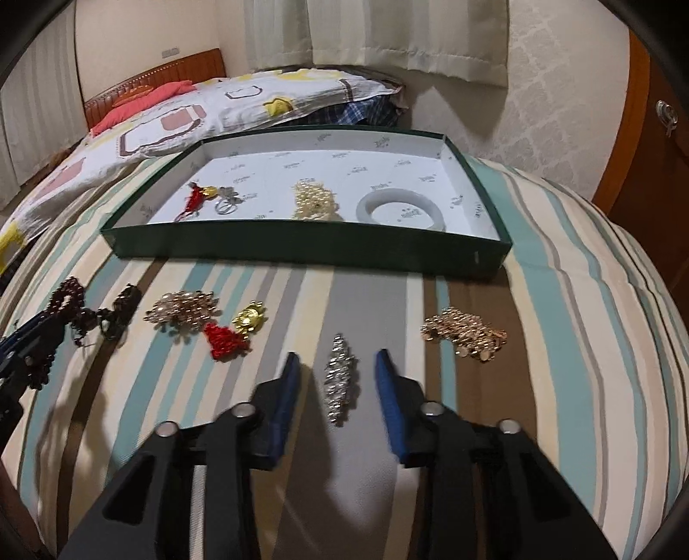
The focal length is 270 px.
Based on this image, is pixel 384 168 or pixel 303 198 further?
pixel 384 168

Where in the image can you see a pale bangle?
(401, 208)

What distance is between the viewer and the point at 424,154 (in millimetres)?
280

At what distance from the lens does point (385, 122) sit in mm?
791

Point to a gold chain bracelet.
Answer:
[465, 334]

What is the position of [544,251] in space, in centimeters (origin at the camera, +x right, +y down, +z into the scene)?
(18.9, -4.0, 18.0)

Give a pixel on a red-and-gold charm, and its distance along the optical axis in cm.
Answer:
(198,195), 22.6 cm

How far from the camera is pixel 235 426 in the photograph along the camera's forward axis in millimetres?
68

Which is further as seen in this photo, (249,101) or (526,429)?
(249,101)

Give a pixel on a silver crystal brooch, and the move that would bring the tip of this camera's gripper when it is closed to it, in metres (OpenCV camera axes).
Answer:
[340,379], offset (0.001, 0.004, -0.007)

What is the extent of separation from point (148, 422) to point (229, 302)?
0.294 ft

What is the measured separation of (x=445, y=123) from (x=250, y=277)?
0.861 m

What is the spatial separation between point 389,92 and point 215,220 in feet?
2.830

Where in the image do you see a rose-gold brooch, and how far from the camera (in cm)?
(183,309), 13.9 cm

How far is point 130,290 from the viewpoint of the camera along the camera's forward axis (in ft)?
0.498

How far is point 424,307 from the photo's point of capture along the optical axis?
0.149 m

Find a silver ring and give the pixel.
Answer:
(226, 206)

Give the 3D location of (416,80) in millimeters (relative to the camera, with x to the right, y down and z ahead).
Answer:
(273, -728, 639)

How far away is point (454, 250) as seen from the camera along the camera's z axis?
14.4 cm

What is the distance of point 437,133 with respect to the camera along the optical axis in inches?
10.12

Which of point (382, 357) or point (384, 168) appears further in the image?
point (384, 168)

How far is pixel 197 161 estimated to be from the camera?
0.963 ft

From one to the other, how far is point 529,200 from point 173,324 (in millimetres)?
367
